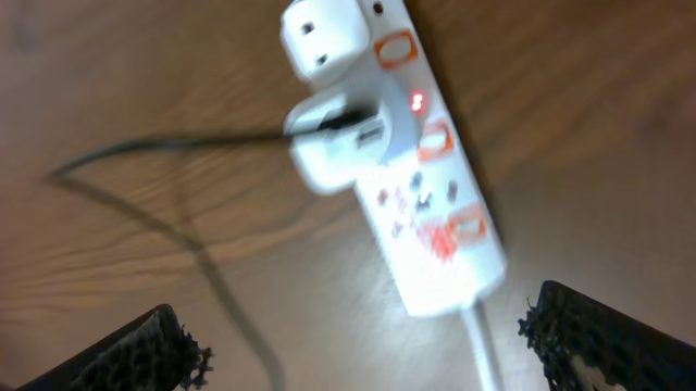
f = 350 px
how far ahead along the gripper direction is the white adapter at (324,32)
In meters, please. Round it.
0.15 m

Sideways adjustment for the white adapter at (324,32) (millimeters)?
Left by 12 mm

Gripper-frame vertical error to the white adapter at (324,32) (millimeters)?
Up by 72 mm

